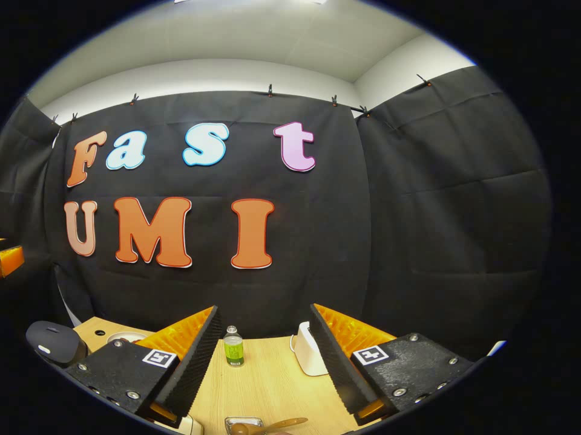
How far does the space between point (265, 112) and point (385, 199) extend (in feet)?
2.479

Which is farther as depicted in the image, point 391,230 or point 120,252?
point 391,230

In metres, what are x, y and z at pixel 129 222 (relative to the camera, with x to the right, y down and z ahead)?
(-0.651, 0.017, 0.591)

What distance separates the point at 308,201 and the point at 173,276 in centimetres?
66.6

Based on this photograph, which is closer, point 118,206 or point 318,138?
point 118,206

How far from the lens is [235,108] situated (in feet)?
2.593

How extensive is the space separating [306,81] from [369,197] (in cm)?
105.0

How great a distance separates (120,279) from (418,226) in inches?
50.30

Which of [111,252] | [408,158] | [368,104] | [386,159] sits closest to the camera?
[111,252]

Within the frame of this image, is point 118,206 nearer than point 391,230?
Yes

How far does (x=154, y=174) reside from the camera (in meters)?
0.645

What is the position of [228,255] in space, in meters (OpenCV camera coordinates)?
(-0.237, 0.169, 0.710)

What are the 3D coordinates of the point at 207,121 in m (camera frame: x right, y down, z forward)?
(-0.367, -0.518, 0.741)

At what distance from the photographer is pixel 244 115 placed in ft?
2.622

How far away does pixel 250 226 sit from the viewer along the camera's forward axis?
2.447ft

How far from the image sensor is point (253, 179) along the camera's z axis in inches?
30.42

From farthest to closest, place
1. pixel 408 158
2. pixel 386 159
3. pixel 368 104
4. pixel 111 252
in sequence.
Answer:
pixel 368 104
pixel 386 159
pixel 408 158
pixel 111 252

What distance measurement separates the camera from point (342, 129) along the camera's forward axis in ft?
3.179

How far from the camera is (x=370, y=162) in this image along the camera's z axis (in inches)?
37.90

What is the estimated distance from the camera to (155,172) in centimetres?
64.6

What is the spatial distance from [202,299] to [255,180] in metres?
0.602

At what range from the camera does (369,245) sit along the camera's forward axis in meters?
0.893

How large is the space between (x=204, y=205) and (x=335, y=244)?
583 mm
